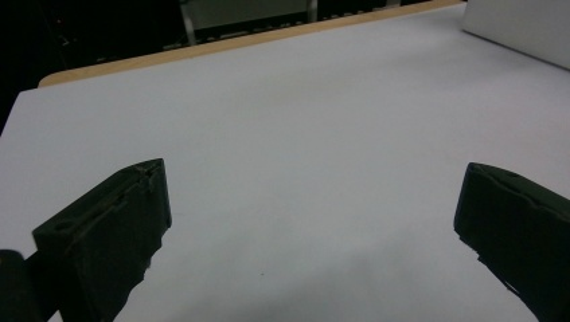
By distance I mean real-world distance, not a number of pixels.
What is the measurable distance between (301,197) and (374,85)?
0.600 feet

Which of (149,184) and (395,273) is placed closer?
(149,184)

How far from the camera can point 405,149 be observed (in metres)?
0.243

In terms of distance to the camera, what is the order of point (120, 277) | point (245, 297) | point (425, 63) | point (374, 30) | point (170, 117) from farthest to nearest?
point (374, 30)
point (425, 63)
point (170, 117)
point (245, 297)
point (120, 277)

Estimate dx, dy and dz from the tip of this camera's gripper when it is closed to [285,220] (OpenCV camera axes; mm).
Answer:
(-9, 32, 80)

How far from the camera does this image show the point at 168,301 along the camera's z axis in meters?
0.156

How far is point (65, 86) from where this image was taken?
343 millimetres

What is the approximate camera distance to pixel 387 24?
471 millimetres

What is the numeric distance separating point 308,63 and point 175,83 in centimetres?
16.4

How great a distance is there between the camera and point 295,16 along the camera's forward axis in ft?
6.542

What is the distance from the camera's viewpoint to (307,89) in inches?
12.64

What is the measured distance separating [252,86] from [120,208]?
279mm

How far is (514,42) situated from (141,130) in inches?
18.23

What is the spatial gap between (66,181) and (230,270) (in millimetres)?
156

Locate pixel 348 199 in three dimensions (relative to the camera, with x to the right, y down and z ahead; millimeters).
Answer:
(45, 27, 206)

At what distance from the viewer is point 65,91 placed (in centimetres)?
33.2

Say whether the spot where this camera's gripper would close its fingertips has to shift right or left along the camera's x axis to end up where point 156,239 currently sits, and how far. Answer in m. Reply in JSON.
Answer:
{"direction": "left", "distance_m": 0.046}

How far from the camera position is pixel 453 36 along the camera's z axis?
0.426 metres

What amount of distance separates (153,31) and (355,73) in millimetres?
1482

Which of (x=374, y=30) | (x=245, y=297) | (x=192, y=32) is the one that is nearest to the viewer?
(x=245, y=297)

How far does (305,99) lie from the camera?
30.5cm

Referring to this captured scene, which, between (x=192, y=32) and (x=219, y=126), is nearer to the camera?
(x=219, y=126)

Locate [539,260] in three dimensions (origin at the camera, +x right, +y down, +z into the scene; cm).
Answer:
(5.8, 2.3, 6.7)

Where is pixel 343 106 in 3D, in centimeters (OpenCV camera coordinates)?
(5.9, -5.5, 29.3)

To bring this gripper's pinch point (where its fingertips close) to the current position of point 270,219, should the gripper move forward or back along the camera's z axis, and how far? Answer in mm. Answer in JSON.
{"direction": "forward", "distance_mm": 81}

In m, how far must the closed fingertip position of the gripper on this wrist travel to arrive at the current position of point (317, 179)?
0.108

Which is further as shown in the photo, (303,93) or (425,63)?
(425,63)
